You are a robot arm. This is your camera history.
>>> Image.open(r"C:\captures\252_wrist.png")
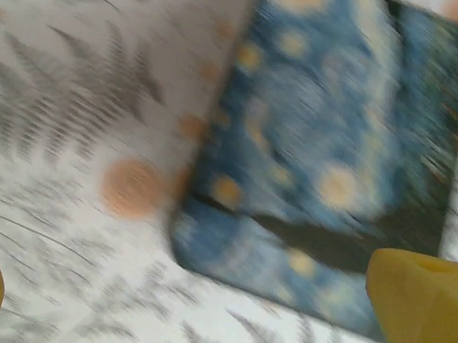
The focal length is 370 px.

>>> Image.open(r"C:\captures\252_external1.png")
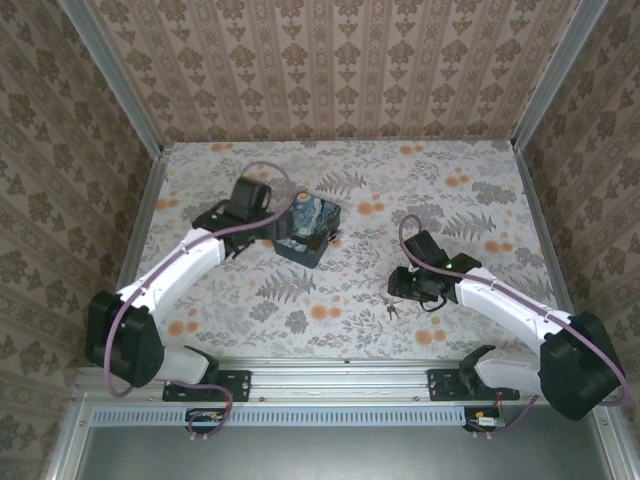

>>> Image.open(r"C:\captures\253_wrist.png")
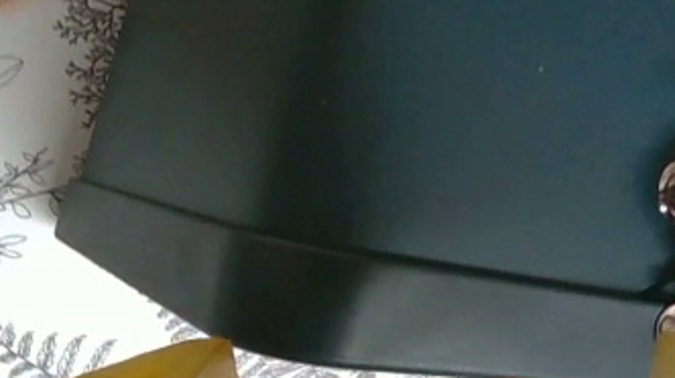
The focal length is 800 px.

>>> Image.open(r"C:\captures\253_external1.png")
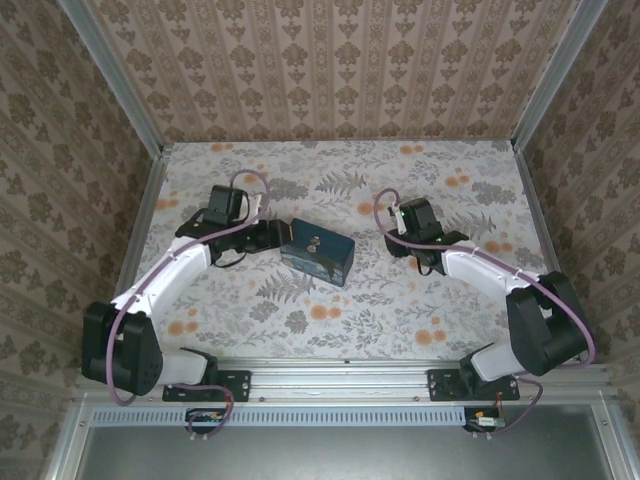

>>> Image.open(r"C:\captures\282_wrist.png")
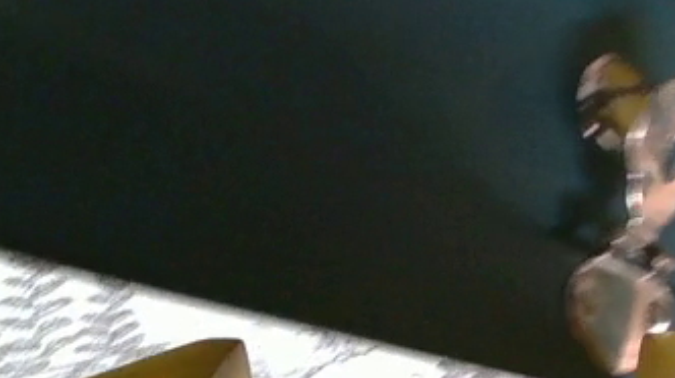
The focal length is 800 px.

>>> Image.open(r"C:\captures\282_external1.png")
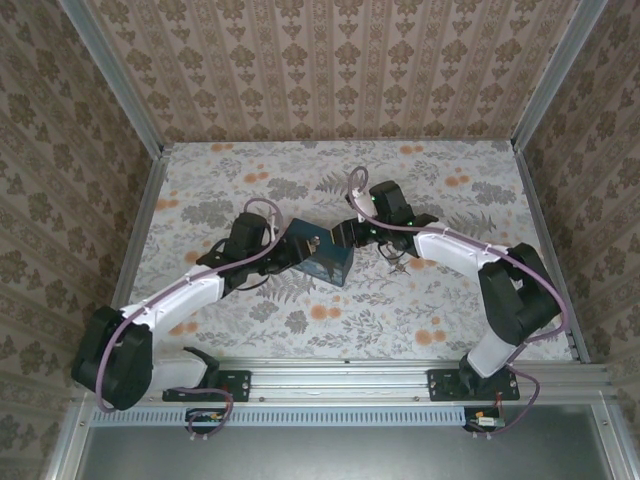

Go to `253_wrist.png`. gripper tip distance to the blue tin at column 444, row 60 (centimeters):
4
